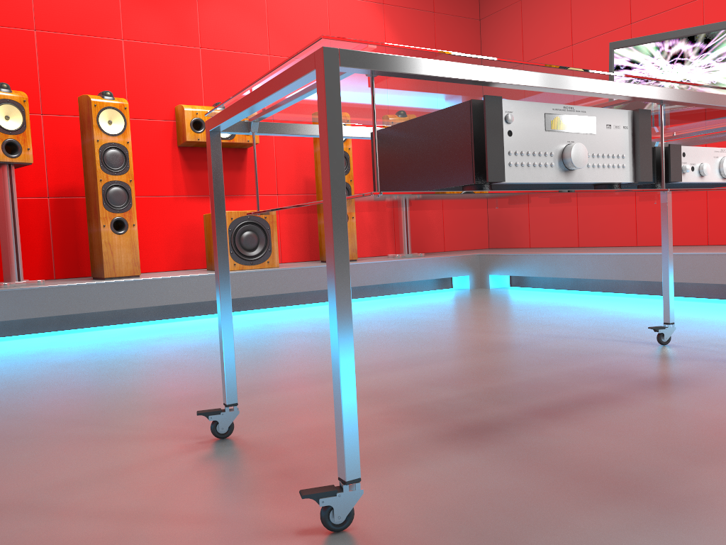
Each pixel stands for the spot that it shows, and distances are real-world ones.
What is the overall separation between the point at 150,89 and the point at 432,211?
2.39m

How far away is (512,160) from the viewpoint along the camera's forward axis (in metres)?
1.08

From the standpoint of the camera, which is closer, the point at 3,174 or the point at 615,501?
the point at 615,501

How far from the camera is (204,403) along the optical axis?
166cm

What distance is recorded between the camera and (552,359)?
6.50 feet

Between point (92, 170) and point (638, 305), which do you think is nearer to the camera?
point (638, 305)

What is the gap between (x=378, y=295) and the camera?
4.34 m

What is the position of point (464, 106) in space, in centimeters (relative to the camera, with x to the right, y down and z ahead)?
(17, -28, 108)

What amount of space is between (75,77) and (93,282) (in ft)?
4.65

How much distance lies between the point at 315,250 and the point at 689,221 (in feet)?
8.37

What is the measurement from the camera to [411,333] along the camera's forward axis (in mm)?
2634

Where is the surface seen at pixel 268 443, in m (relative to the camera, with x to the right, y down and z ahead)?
(-0.20, 0.35, 1.30)

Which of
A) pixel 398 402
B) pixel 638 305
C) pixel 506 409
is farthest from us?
pixel 638 305

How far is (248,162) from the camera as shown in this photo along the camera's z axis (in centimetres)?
446

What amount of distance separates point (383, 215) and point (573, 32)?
196 cm

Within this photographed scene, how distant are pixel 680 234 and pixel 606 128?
3.24 metres

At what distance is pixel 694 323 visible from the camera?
2.53m

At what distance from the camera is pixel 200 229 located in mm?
4303

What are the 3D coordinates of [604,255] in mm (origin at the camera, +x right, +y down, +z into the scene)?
(1381, -95, 3598)

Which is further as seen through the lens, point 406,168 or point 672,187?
point 672,187

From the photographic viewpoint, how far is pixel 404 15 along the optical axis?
510 cm

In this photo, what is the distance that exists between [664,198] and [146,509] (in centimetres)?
141

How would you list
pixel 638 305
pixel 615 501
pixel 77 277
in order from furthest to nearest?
pixel 77 277 → pixel 638 305 → pixel 615 501
